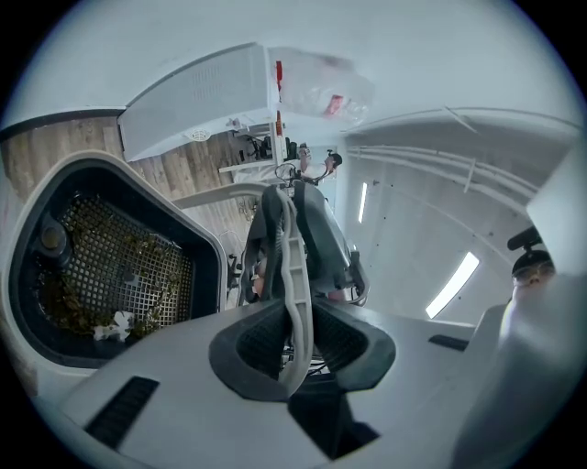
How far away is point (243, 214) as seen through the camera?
7.079 ft

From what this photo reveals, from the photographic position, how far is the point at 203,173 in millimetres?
1140

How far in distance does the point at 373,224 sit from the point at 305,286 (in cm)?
417.3

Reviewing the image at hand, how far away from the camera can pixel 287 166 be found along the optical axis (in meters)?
1.769

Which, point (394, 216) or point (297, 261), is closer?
point (297, 261)

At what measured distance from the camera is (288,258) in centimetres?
10.3

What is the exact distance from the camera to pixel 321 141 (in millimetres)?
3430

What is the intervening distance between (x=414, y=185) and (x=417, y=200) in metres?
0.300

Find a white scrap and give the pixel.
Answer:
(124, 321)

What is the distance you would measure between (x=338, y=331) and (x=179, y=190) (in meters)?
1.277

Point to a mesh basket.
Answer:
[127, 274]

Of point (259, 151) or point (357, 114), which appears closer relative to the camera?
point (357, 114)

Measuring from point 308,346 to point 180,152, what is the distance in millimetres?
1370

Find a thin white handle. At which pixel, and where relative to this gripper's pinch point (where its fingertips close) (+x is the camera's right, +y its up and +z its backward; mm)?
[292,267], offset (-10, 29, 9)

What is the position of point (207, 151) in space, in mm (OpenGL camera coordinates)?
(-897, 852, -1162)

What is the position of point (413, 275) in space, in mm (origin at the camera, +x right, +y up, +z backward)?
(2634, -922, -2467)

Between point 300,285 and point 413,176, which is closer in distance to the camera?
point 300,285

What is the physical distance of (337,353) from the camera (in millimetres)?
69

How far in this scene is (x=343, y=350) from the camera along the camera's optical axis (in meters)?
0.065

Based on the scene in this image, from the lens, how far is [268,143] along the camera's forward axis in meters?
2.336
